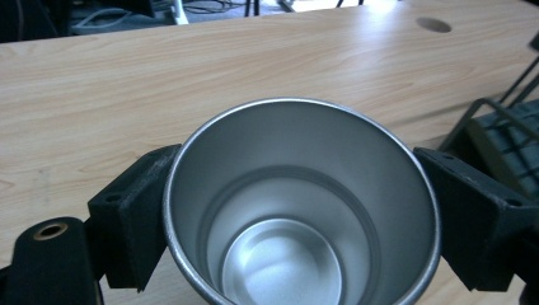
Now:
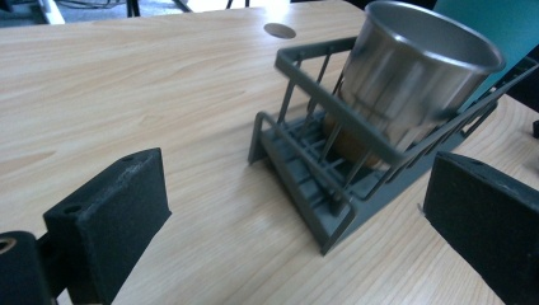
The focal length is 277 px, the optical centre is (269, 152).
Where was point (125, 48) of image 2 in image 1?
[293, 39]
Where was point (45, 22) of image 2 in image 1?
[174, 25]
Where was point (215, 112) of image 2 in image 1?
[389, 101]
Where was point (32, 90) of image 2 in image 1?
[231, 72]
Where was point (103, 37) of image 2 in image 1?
[273, 29]
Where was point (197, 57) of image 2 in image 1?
[359, 49]
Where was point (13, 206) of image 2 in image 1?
hidden
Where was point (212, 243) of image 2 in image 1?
hidden
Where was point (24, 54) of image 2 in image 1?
[219, 42]
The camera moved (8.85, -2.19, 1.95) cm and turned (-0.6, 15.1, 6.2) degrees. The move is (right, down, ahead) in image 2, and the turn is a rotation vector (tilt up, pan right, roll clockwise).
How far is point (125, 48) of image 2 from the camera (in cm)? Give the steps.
Match in image 1: (293, 39)
Lens distortion: small
Without the rotation = (293, 39) rotated by (0.6, -15.1, -6.2) degrees = (207, 36)
Parallax in x = 207 - 125 = 82 px
Pixels from centre = 207 - 269 = -62 px
Depth = (focal length · move right - pixels from centre · move ahead) / parallax = (277 · 8.85 - (-62) · 1.95) / 82 = (2451.45 - (-120.9)) / 82 = 2572.35 / 82 = 31.4 cm
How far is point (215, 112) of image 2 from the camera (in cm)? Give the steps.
Match in image 1: (389, 101)
Lens distortion: small
Without the rotation = (389, 101) rotated by (0.6, -15.1, -6.2) degrees = (304, 94)
Parallax in x = 304 - 215 = 89 px
Pixels from centre = 304 - 269 = 35 px
Depth = (focal length · move right - pixels from centre · move ahead) / parallax = (277 · 8.85 - 35 · 1.95) / 89 = (2451.45 - 68.25) / 89 = 2383.2 / 89 = 26.8 cm
